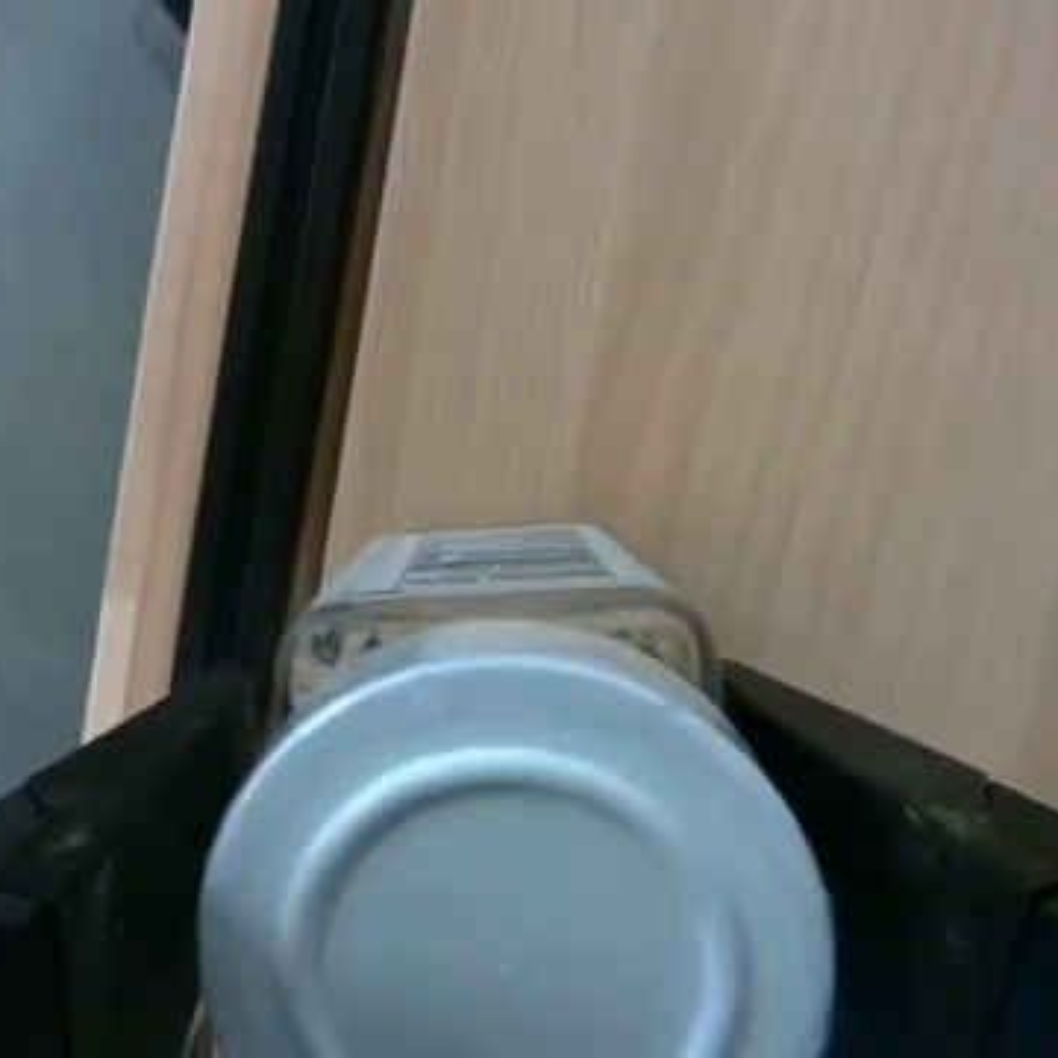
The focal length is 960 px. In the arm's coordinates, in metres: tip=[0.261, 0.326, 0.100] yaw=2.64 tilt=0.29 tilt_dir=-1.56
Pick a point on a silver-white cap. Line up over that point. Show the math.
Silver-white cap: pixel (515, 853)
Where the gripper would land: (476, 704)
Gap right in the picture ~ 0.005 m
Gap up in the picture ~ 0.002 m
Picture right, in the arm's axes = (cos(yaw), sin(yaw)) = (cos(2.64), sin(2.64)) = (-0.877, 0.481)
Picture up, in the arm's axes = (-sin(yaw), cos(yaw)) = (-0.481, -0.877)
Move = gap right * picture right + gap up * picture up = 0.005 * (-0.877, 0.481) + 0.002 * (-0.481, -0.877) = (-0.005, 0.001) m
New position = tip + move = (0.261, 0.326) + (-0.005, 0.001) = (0.256, 0.327) m
Distance to move = sqrt((-0.005)**2 + 0.001**2) = 0.005 m
Lined up before the move (within 0.02 m)? 0.005 < 0.02, so yes
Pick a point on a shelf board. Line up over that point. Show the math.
Shelf board: pixel (853, 295)
Where the gripper would land: (476, 704)
Gap right in the picture ~ 0.058 m
Gap up in the picture ~ 0.054 m
Picture right, in the arm's axes = (cos(yaw), sin(yaw)) = (cos(2.64), sin(2.64)) = (-0.877, 0.481)
Picture up, in the arm's axes = (-sin(yaw), cos(yaw)) = (-0.481, -0.877)
Move = gap right * picture right + gap up * picture up = 0.058 * (-0.877, 0.481) + 0.054 * (-0.481, -0.877) = (-0.077, -0.019) m
New position = tip + move = (0.261, 0.326) + (-0.077, -0.019) = (0.184, 0.307) m
Distance to move = sqrt((-0.077)**2 + (-0.019)**2) = 0.079 m
Lined up before the move (within 0.02 m)? 0.079 >= 0.02, so no
